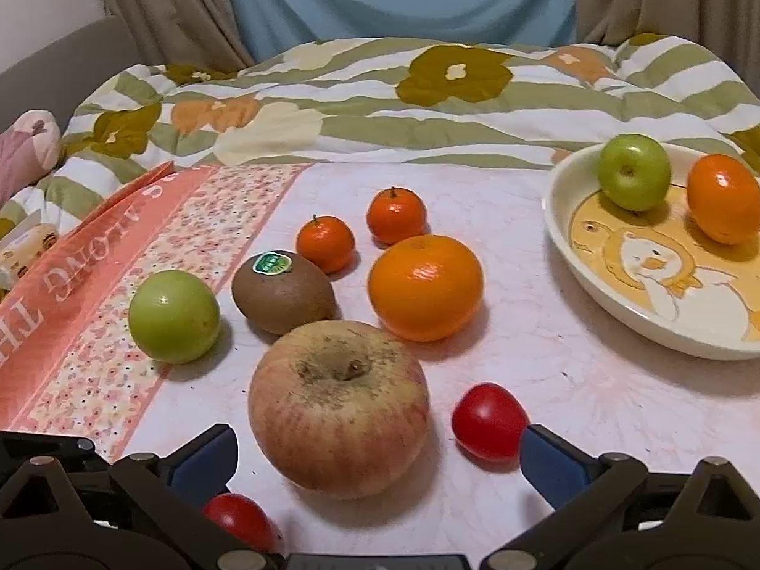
Prompt: Shove the green apple seen at 633,167 away from the large apple seen at 338,396: does it go right or left in this picture?
Response: right

Prompt: If the green apple seen at 633,167 tows the big orange seen at 428,281 behind it, which way is the pair heading in the image, left or right?
Response: right

Prompt: Should I tell a person facing the camera to turn to their left from the kiwi to find the big orange seen at 428,281?
Response: yes

